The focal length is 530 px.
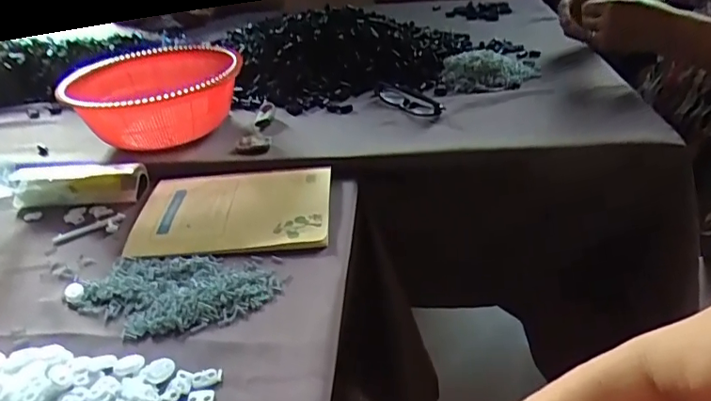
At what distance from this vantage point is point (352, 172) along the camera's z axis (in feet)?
2.212

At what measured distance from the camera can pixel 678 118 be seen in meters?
0.828

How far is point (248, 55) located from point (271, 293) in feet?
1.844

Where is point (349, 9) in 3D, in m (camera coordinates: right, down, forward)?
(-0.010, -0.320, 0.896)

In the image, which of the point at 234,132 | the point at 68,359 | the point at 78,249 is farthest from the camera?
the point at 234,132

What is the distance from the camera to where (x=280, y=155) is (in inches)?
26.88

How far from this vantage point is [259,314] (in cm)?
45.8

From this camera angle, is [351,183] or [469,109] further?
[469,109]

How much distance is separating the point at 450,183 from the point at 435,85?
0.754ft

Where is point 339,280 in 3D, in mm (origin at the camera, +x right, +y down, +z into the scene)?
(-15, 75, 502)

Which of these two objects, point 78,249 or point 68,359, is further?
point 78,249

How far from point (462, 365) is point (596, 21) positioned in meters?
0.650

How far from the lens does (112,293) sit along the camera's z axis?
0.488 meters

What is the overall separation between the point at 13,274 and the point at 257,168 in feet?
0.921

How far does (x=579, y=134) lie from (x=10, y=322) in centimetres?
68.5

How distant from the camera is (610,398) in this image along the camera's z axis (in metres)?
0.304

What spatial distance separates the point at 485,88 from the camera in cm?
80.7

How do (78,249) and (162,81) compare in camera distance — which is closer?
(78,249)

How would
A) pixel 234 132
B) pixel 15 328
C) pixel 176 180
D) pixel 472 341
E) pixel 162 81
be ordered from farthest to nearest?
pixel 472 341, pixel 162 81, pixel 234 132, pixel 176 180, pixel 15 328

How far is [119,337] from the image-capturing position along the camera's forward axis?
44.8cm

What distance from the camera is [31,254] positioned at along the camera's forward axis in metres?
0.567

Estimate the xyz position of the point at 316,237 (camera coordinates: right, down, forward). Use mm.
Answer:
(-39, 37, 533)

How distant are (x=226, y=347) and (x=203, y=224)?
182 millimetres
